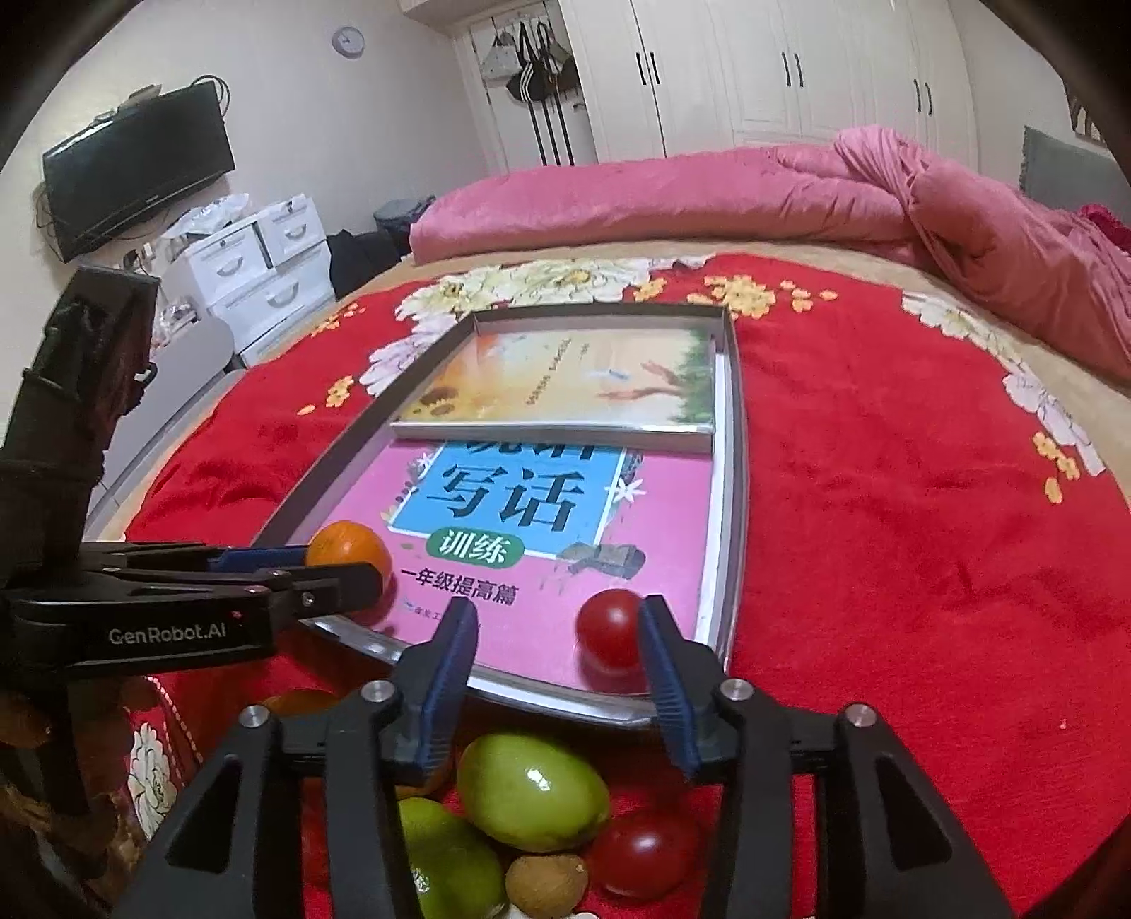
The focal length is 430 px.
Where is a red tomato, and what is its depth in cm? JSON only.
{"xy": [606, 620], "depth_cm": 13.0}
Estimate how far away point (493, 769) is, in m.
0.11
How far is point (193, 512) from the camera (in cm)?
29.1
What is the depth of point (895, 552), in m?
0.15
